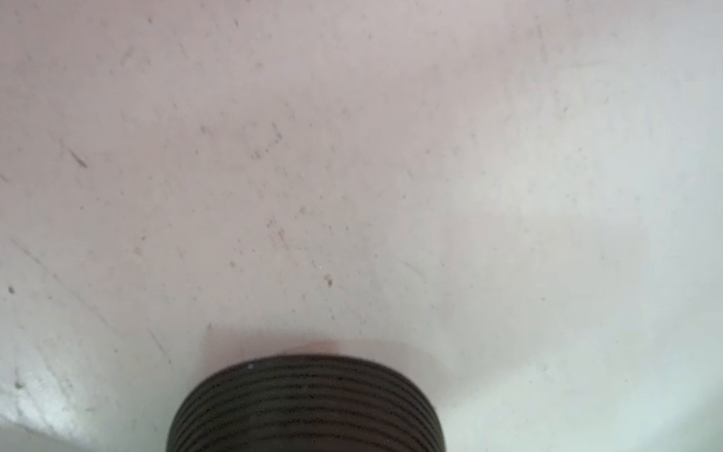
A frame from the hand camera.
What's the z-distance of the spot at <507, 258> from the camera? -> about 0.125 m
Estimate depth: the spot at <522, 64>. -> about 0.115 m
How far is it from the spot at <241, 23> over to the spot at <622, 197>? -> about 0.105 m
What is the distance between the camera and the spot at <379, 140>? -> about 0.105 m
Give me the depth of the spot at <241, 23>. -> about 0.090 m
Let me know whether the spot at <456, 43> is farther from the camera than 0.06 m. Yes or no? -> yes
How much farther into the scene does the spot at <622, 197> lie than the spot at <153, 179>? -> about 0.045 m
